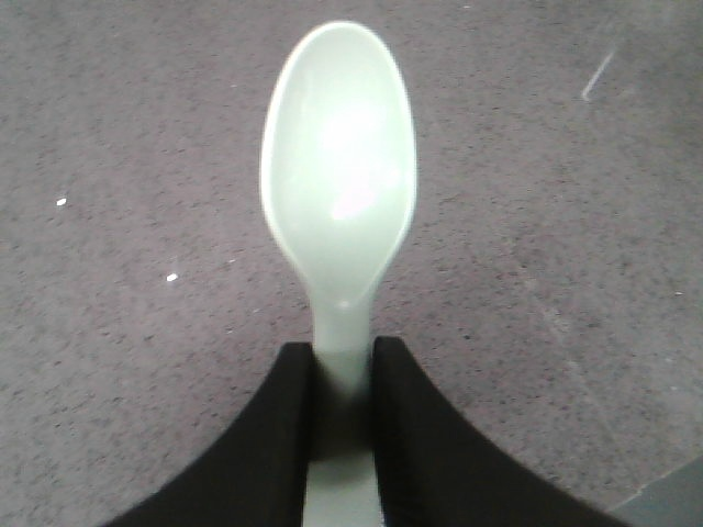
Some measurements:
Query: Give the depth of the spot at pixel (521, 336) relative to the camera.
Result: 406 mm
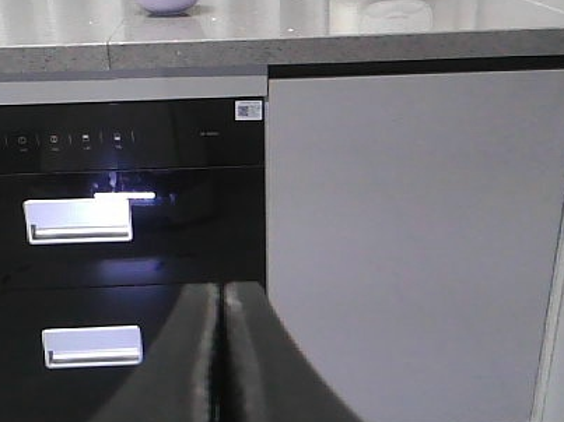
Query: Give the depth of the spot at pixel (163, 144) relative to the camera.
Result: 1023 mm
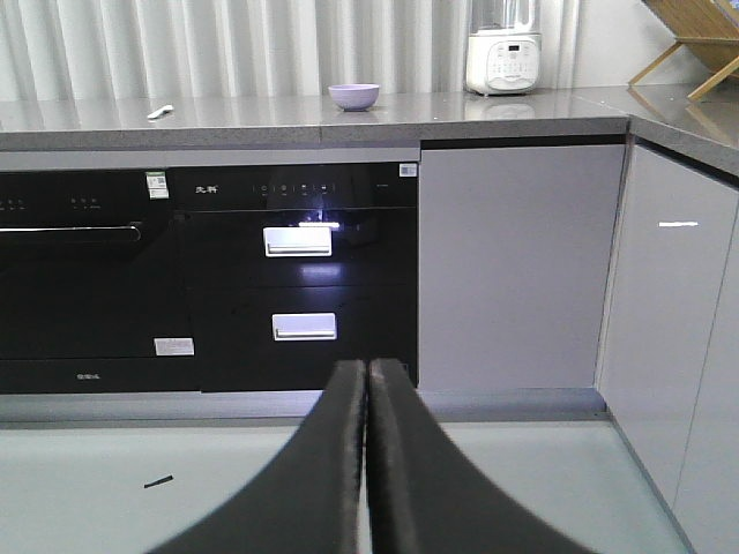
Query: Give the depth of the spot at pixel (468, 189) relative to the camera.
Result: 1326 mm
